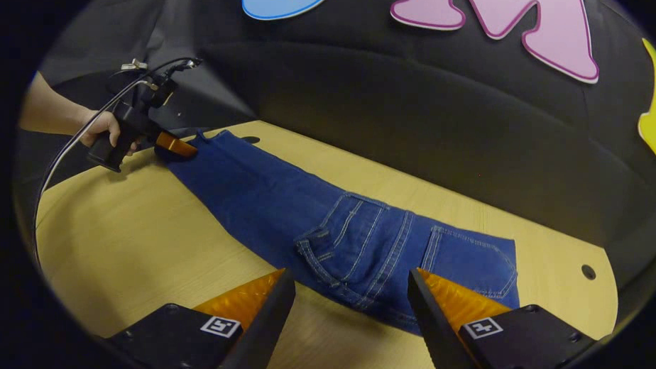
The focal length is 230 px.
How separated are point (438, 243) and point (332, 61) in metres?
0.410

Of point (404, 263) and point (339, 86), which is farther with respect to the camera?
point (339, 86)

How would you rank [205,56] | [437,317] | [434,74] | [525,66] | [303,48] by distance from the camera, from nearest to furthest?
1. [437,317]
2. [525,66]
3. [434,74]
4. [303,48]
5. [205,56]

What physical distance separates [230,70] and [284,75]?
245mm

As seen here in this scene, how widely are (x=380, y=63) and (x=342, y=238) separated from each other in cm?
33.5

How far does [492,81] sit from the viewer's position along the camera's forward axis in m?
0.248

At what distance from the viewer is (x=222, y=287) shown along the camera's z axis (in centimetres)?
20.3

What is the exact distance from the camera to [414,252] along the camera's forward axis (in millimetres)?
236

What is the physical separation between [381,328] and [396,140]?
38.1 centimetres

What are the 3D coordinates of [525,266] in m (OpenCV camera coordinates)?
(0.298, 0.153, 0.231)

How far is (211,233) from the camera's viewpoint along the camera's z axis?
0.271 m

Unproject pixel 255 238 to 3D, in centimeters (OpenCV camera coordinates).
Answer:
(-9.0, 7.6, 26.6)

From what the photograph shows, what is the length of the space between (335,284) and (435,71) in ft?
1.229

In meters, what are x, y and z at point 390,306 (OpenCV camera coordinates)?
(0.055, 0.134, 0.183)

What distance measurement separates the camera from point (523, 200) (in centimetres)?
33.4

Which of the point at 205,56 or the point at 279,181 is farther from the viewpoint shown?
the point at 205,56

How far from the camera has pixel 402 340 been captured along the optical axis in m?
0.162

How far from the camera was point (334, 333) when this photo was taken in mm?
169

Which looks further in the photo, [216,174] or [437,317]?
[216,174]

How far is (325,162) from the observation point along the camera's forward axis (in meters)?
0.488

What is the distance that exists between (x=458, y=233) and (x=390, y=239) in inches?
4.10

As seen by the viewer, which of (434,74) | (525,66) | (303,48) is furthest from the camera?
(303,48)

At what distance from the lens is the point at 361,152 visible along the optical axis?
20.20 inches
